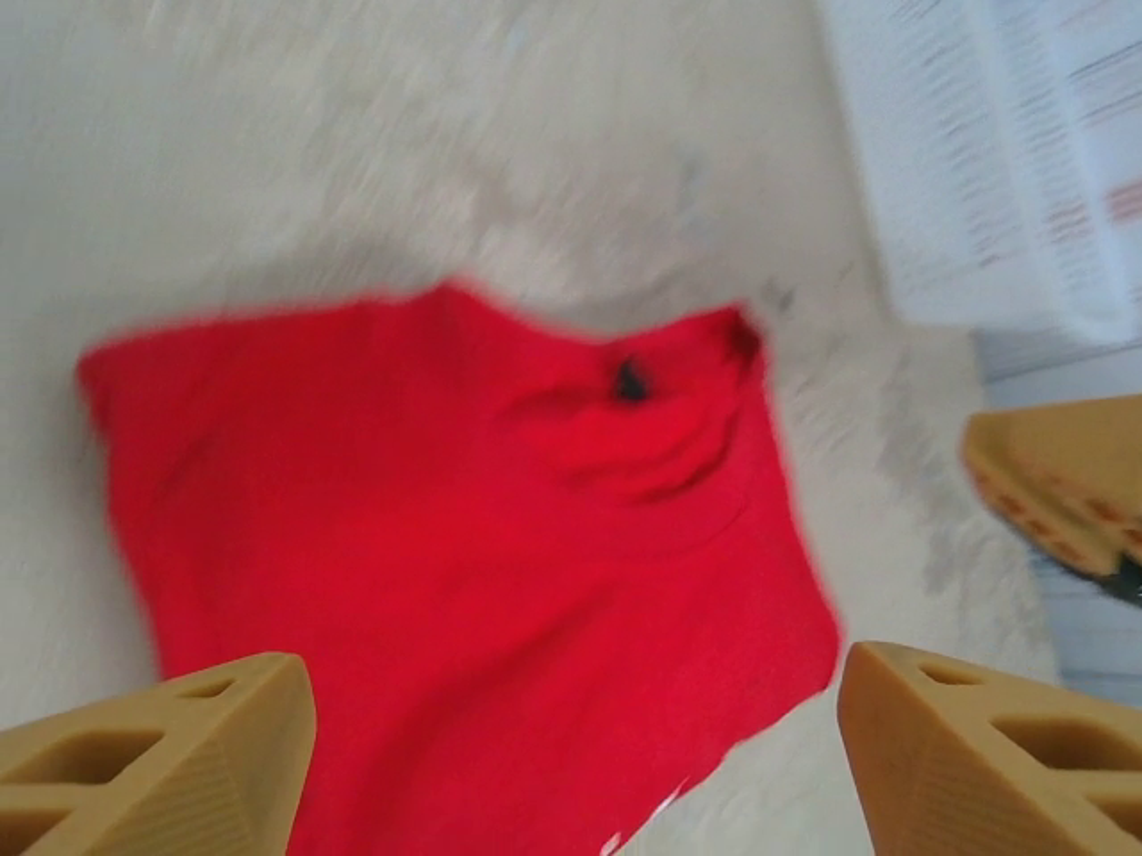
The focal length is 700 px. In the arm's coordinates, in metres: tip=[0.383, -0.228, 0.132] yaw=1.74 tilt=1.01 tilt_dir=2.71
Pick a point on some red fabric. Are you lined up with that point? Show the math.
Red fabric: pixel (448, 535)
Spot straight below the gripper: (262, 660)
Gap right in the image ≈ 0.032 m
Gap up in the image ≈ 0.032 m
Image right, in the arm's axes = (cos(yaw), sin(yaw)) = (cos(1.74), sin(1.74)) = (-0.168, 0.986)
Image up, in the arm's axes = (-sin(yaw), cos(yaw)) = (-0.986, -0.168)
Move = gap right · image right + gap up · image up = 0.032 · (-0.168, 0.986) + 0.032 · (-0.986, -0.168) = (-0.037, 0.026) m
Goal = tip + move = (0.383, -0.228) + (-0.037, 0.026) = (0.346, -0.202) m
Length of the move = √((-0.037)² + 0.026²) = 0.045 m
Lined up (within 0.02 m)? 0.045 ≥ 0.02, so no
